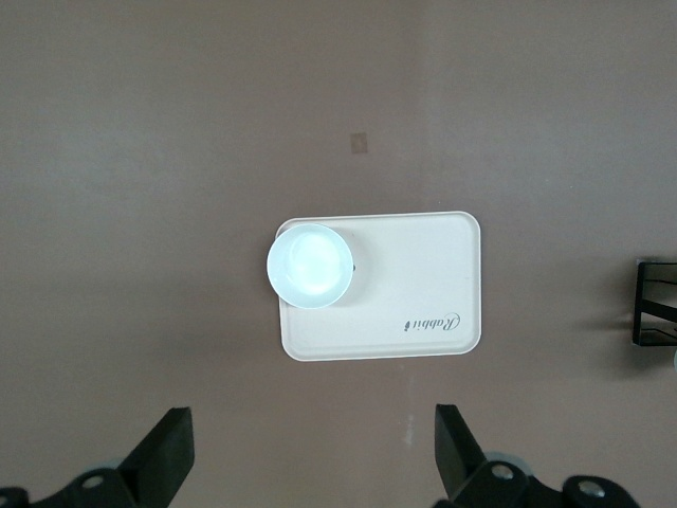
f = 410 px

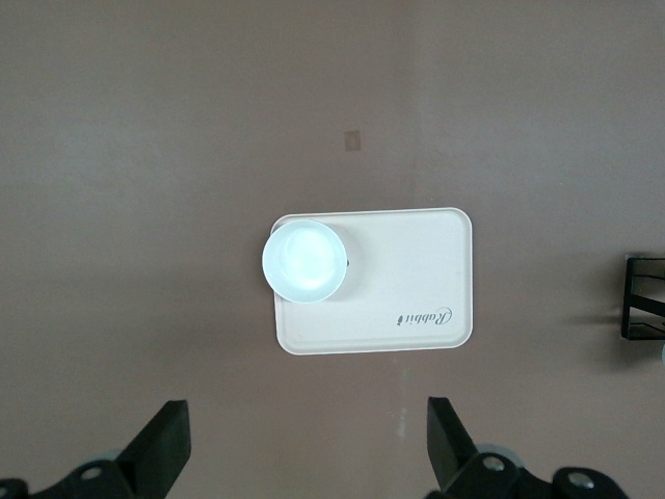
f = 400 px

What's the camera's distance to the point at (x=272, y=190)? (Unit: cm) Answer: 60.9
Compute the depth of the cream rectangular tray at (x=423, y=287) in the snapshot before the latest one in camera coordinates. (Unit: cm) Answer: 62.5
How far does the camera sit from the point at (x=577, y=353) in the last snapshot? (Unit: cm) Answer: 64.1
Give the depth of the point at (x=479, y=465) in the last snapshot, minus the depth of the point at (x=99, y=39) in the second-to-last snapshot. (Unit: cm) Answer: -47.9
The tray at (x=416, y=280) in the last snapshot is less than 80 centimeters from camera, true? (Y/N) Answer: Y
